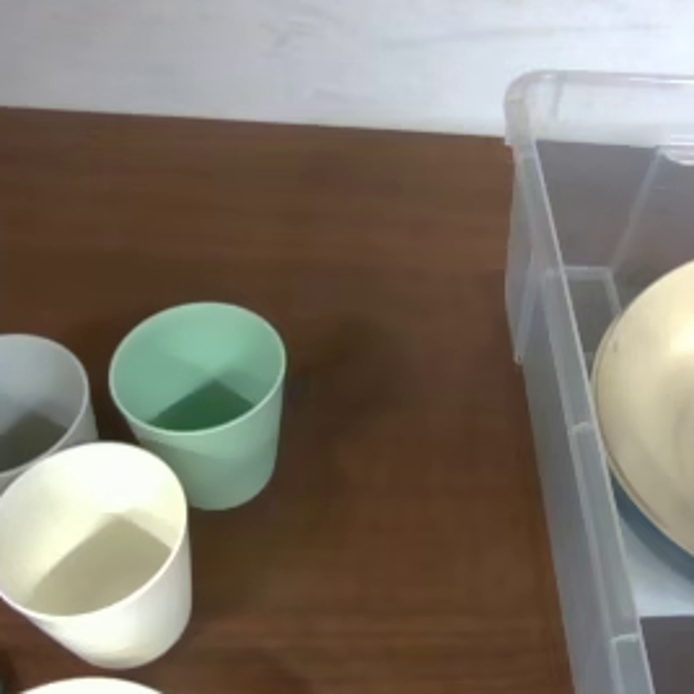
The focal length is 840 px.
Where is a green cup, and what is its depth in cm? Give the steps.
Position in the image: (200, 356)
Edge pixels: (196, 304), (196, 506)
Size in the image = 506 - 304 = 202 px
True size ≈ 9.6 cm
Distance = focal length × true size / size in the image = 840 × 9.6 / 202 = 39.9 cm
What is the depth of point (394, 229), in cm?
56.3
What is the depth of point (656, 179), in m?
0.492
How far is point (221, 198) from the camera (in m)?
0.572
